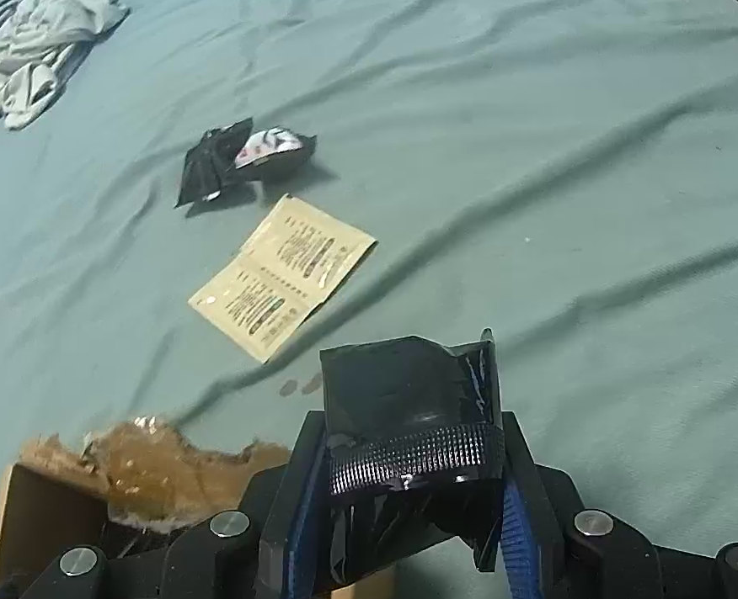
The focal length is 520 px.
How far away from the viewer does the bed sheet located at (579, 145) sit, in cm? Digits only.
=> 28.4
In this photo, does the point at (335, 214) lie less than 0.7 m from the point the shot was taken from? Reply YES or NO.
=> YES
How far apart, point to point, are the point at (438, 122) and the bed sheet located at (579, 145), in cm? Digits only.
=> 9.3
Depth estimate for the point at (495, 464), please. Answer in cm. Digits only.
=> 8.9
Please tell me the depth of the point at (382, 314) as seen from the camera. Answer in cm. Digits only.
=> 26.5
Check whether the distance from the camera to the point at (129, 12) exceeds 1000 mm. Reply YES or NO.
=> NO
